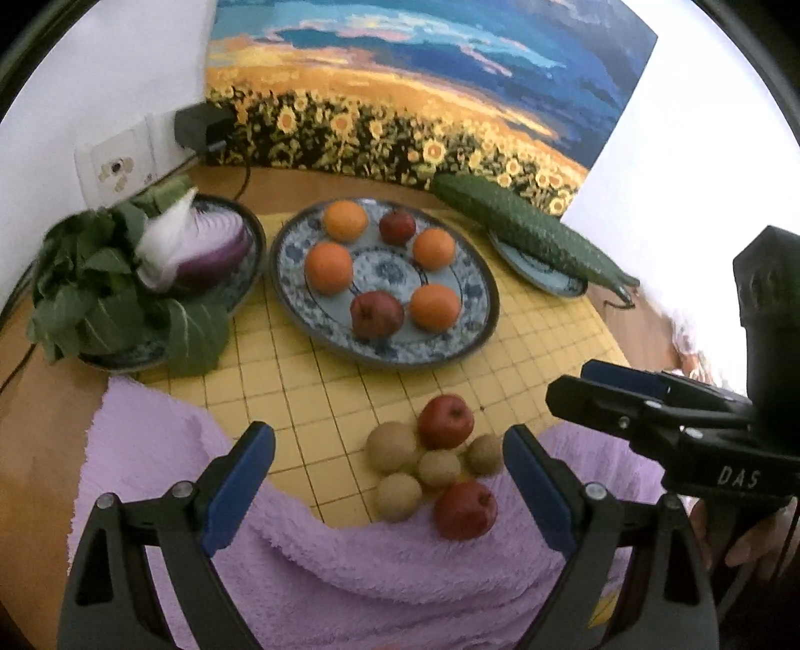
Left/right direction to push the purple towel at (309, 585) to the small plate at (540, 274): right.
Sliding the small plate at (540, 274) over to the sunflower painting would move it in the image in this vertical direction: up.
the sunflower painting is the destination; in depth from the camera, the red apple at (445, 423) goes farther
Measured against the purple towel at (309, 585), the sunflower painting falls to the right in the image.
the depth move for the small plate at (540, 274) to reach the purple towel at (309, 585), relative to the camera, is closer
Toward the red apple, the purple towel at (309, 585) must move in the image in this vertical direction: up.
direction to move the red apple to reach the purple towel at (309, 585), left or right: left
